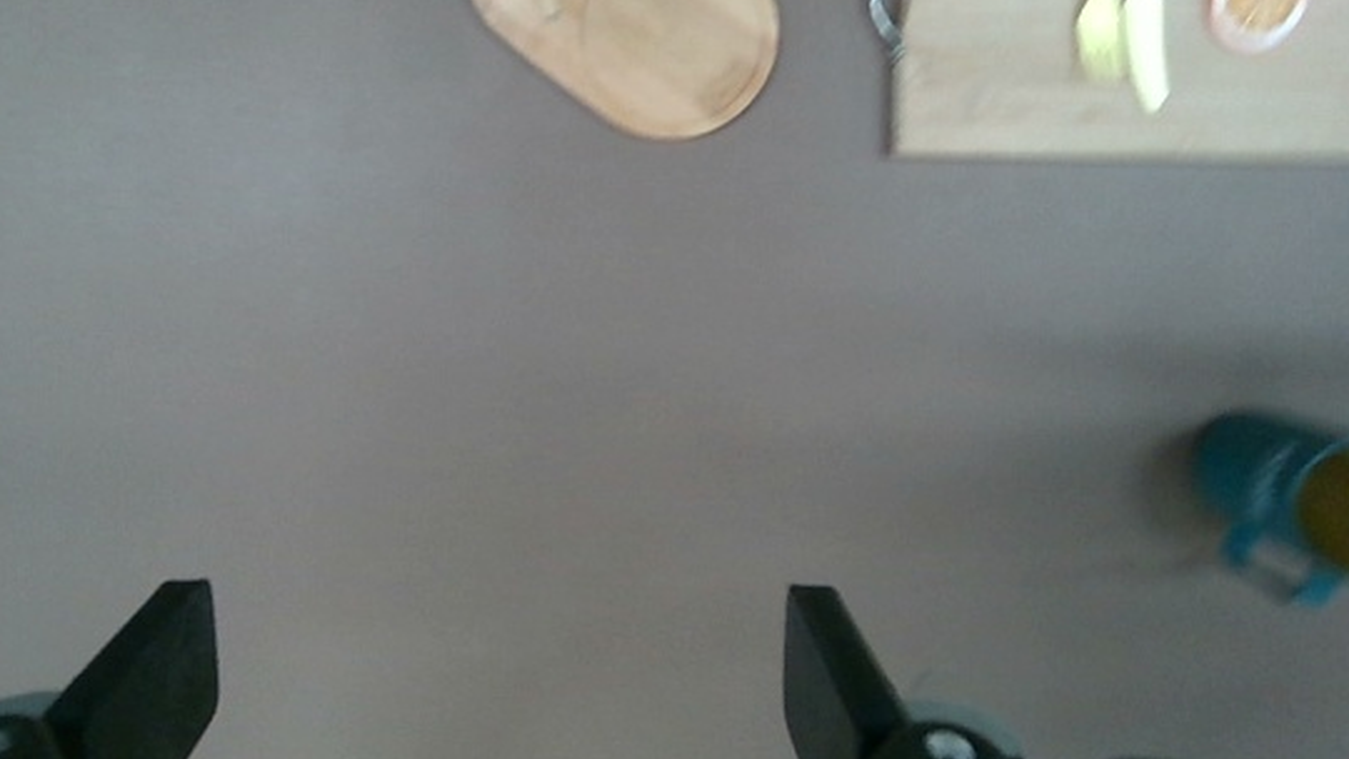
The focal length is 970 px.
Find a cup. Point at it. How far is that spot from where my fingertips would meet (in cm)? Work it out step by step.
Where the fingertips would meet: pixel (499, 641), depth ≈ 16.4 cm
Cup: pixel (1270, 470), depth ≈ 57.0 cm
Forward = object depth - fingertip depth = 57.0 - 16.4 = 40.6 cm
Right of the fingertips ≈ 43.2 cm
Down from the fingertips ≈ 5.4 cm
Distance = √(forward² + right² + down²) = √(40.6² + 43.2² + 5.4²) = 59.5 cm
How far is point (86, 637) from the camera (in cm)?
68.0
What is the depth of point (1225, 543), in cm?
63.3
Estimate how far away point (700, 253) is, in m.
0.647
